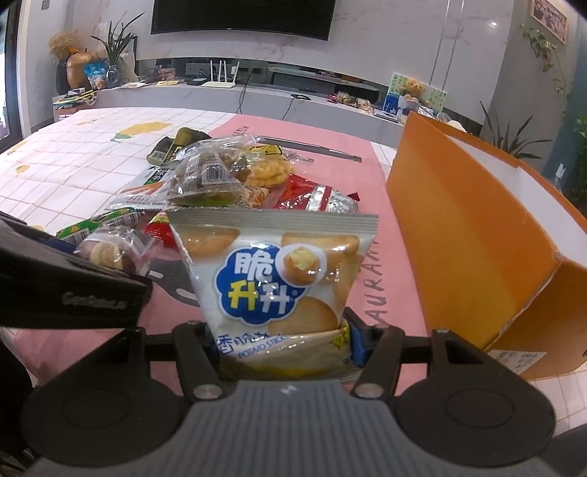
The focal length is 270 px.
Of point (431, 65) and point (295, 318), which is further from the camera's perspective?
point (431, 65)

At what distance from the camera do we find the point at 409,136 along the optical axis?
0.926 feet

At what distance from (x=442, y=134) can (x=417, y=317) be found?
0.158 m

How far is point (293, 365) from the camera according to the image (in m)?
0.095

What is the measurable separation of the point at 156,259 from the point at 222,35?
1.839 metres

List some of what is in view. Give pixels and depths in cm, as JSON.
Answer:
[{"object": "chip bag", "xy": [273, 272], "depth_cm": 10.3}]

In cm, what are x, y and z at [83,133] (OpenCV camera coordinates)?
(-41.2, -22.9, 40.1)

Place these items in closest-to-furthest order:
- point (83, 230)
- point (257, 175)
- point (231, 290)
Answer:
point (231, 290) → point (83, 230) → point (257, 175)

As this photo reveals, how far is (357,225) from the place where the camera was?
0.390 feet

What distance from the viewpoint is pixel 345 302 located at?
0.110 m

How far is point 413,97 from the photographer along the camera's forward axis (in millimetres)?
1383

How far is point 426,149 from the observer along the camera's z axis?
231mm

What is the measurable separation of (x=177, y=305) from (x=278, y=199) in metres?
0.139

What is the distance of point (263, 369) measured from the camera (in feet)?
0.308

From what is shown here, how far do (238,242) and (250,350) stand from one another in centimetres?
4.3

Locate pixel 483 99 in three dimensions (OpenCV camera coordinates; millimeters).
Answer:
(1298, -999, 1311)

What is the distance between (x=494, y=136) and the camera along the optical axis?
1392 millimetres

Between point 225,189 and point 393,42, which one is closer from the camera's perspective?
point 225,189
